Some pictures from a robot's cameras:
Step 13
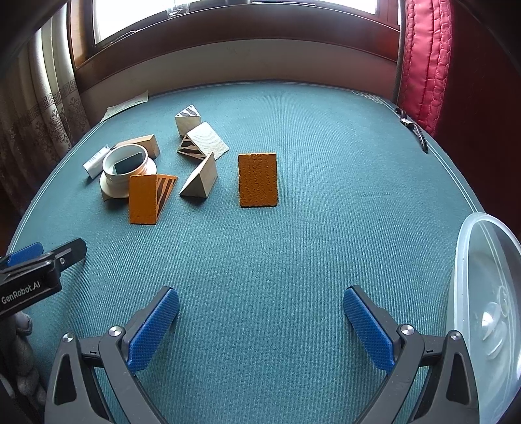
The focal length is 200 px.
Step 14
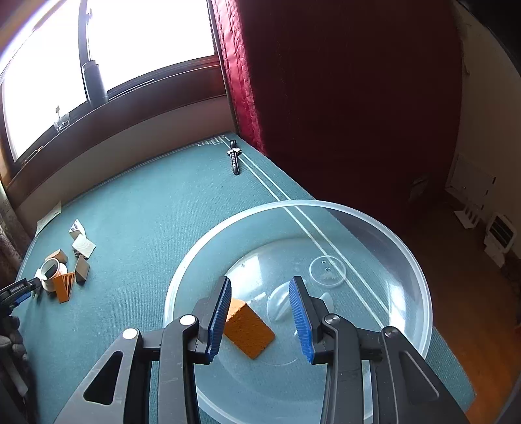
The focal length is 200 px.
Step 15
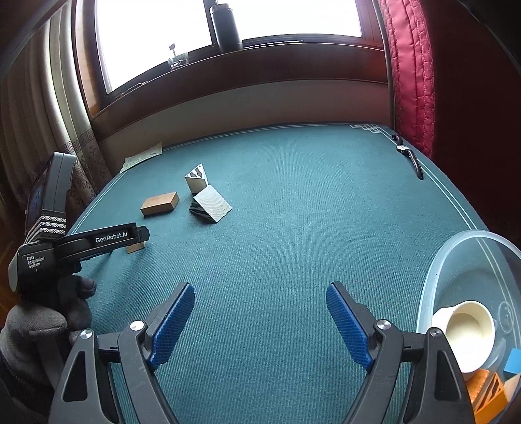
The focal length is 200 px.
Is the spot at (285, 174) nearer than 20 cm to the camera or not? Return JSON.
{"answer": false}
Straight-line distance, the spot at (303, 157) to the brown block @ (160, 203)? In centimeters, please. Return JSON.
{"answer_cm": 24.3}
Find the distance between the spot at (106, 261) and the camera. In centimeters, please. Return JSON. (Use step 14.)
{"answer_cm": 23.4}
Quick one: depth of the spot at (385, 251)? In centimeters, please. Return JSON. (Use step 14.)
{"answer_cm": 17.7}
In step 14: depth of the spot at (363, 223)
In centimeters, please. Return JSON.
{"answer_cm": 19.9}
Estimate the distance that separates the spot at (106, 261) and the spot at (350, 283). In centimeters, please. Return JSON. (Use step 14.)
{"answer_cm": 32.7}
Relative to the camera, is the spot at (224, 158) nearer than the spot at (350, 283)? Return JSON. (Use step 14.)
{"answer": false}
